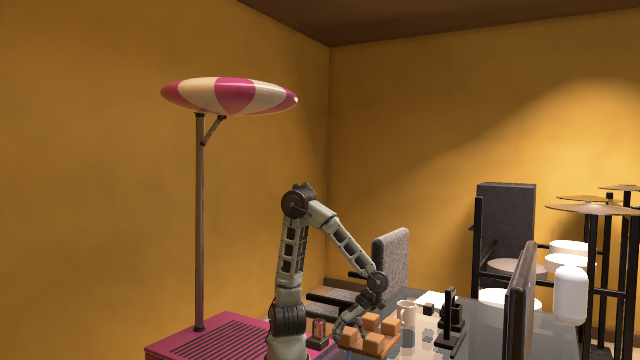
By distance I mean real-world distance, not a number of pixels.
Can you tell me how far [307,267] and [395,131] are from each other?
172.0cm

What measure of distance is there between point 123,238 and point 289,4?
2.183m

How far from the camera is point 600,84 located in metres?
3.375

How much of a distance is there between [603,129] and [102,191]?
12.341ft

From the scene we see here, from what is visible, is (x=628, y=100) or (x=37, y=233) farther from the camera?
(x=628, y=100)

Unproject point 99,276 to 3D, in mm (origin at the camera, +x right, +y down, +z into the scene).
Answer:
(-1277, 559, 2374)

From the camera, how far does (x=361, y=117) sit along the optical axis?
4445 millimetres

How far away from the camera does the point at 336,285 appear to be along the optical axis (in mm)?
4608

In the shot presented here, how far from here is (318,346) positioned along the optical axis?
1.527 m

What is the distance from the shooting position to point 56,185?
2.146 m

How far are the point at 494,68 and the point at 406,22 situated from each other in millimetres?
916

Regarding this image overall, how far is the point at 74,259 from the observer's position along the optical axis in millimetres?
2244

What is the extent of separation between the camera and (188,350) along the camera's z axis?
1.769 metres

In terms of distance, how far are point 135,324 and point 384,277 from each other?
1903 mm

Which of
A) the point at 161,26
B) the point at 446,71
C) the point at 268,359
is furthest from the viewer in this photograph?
the point at 446,71

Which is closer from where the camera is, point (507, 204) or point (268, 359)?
point (268, 359)

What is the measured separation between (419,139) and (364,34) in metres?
1.185

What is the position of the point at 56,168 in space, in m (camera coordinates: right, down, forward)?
(-1.377, -0.060, 2.142)

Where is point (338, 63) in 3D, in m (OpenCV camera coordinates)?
(0.206, -1.296, 4.559)

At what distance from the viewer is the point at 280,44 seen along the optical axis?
3.803 m

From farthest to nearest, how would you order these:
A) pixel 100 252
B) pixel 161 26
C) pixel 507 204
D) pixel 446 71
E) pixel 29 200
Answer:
pixel 446 71 → pixel 507 204 → pixel 161 26 → pixel 100 252 → pixel 29 200

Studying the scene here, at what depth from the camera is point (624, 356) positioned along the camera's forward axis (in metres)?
2.132

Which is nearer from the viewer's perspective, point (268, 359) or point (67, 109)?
point (268, 359)
